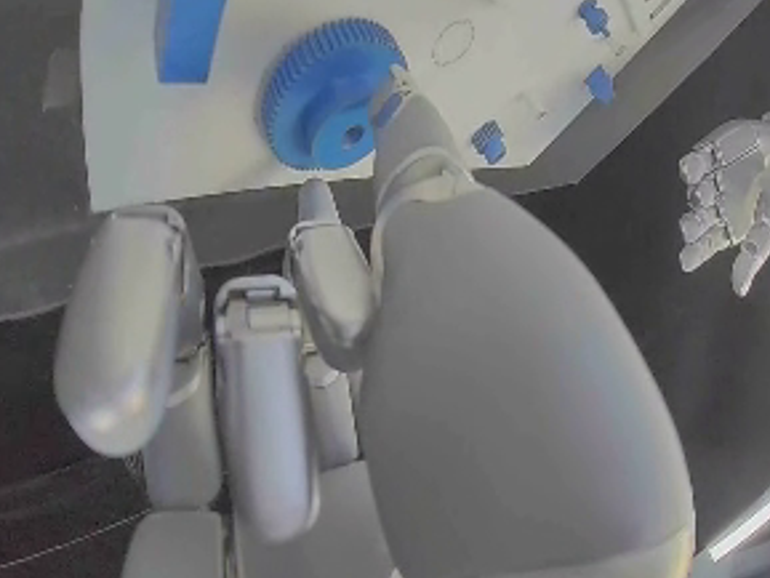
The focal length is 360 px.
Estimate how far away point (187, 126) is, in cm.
10.9
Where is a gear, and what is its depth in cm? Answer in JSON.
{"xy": [326, 105], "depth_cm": 11.9}
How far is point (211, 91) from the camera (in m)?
0.105
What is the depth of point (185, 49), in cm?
6.3
